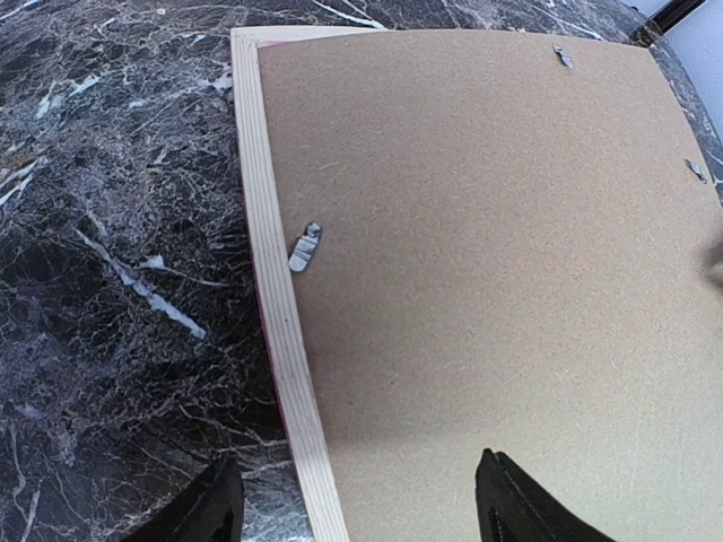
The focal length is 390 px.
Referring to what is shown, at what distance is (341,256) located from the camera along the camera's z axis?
16.8 centimetres

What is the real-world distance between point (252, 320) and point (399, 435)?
0.082 m

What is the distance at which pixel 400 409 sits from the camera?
0.517ft

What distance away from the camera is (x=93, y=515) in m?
0.128

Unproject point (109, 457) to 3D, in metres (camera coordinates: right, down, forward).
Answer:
(-0.110, 0.084, 0.138)

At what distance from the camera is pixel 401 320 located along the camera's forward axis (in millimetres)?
167

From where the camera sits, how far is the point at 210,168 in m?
0.181

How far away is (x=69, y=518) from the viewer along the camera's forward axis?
124mm

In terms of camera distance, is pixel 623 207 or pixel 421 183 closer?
pixel 421 183

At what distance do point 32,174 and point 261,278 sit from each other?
0.143 m

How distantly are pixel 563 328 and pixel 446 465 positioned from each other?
0.091 m

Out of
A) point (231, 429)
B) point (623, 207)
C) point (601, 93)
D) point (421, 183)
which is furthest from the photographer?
point (601, 93)

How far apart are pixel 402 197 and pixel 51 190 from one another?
0.593ft

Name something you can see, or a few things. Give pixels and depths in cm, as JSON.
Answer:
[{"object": "panel", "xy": [486, 248], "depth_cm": 18.0}]

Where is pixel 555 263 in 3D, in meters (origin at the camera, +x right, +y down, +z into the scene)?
(0.107, -0.005, 0.185)

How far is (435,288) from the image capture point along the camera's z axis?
0.172 metres

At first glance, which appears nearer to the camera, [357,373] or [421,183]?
[357,373]

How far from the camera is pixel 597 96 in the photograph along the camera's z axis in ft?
0.736
